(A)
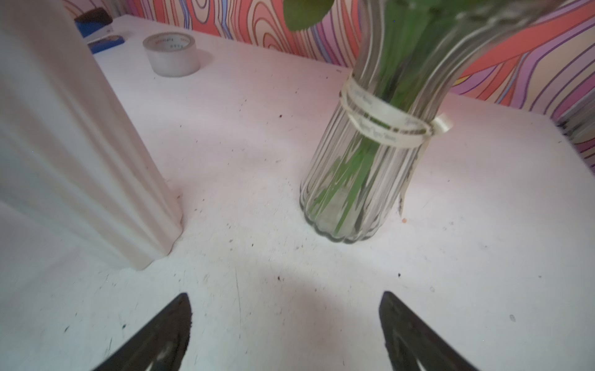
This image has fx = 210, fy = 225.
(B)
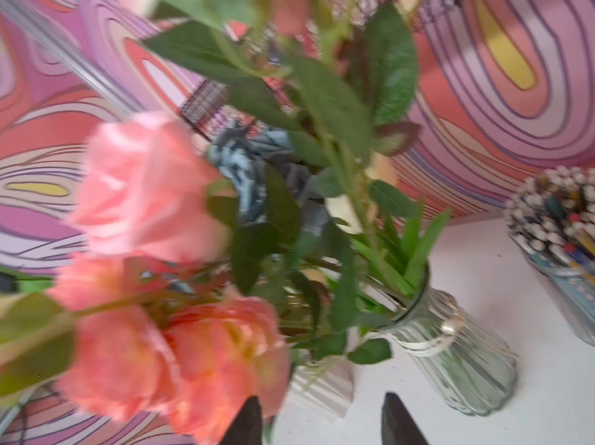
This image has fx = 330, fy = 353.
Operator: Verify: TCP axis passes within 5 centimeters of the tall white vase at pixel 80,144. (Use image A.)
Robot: nope
